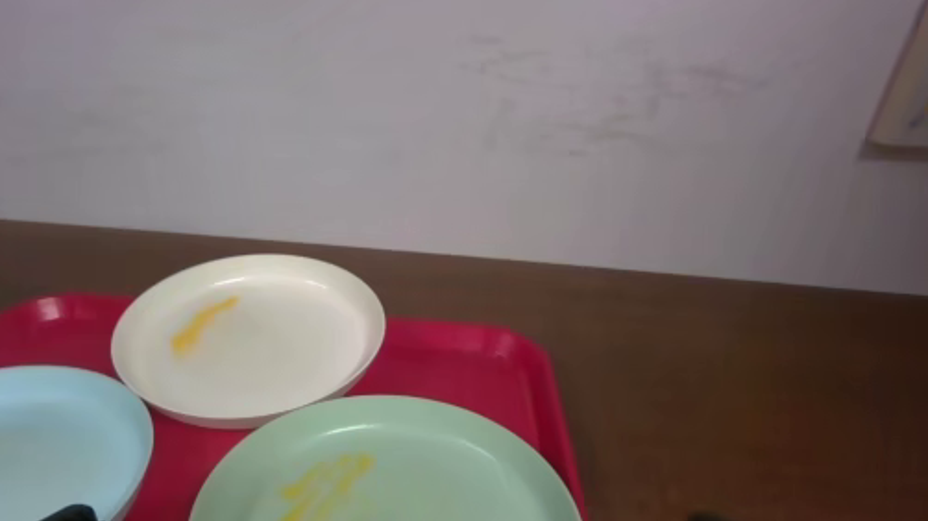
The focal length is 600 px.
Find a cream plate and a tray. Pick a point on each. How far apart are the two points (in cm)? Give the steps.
Cream plate: at (250, 337), depth ~ 44.7 cm
Tray: at (494, 366), depth ~ 43.6 cm
Difference in the image plane ~ 18.1 cm
Depth difference = 44.7 - 43.6 = 1.1 cm
Distance = sqrt(difference in the image plane**2 + depth difference**2) = sqrt(18.1**2 + 1.1**2) = 18.1 cm
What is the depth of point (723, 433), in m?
0.383
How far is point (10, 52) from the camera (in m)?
0.576
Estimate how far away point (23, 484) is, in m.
0.321
